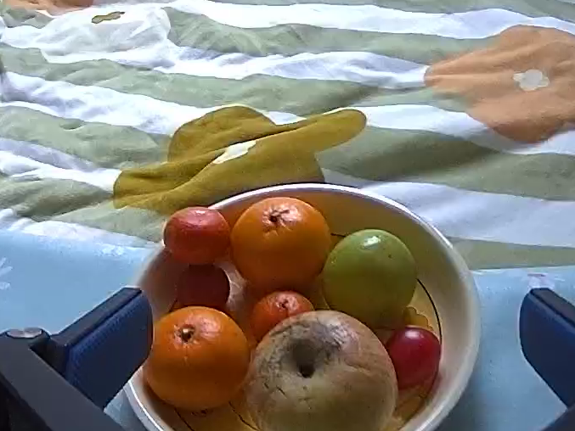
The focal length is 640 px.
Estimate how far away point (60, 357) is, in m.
0.093
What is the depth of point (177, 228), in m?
0.360
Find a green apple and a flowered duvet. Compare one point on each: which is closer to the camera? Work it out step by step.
Green apple: at (368, 270), depth ≈ 33.5 cm
Flowered duvet: at (566, 97), depth ≈ 79.7 cm
Depths: 33.5 < 79.7
Closer: green apple
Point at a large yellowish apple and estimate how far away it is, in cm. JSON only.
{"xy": [321, 393], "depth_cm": 26.3}
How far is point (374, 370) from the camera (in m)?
0.271
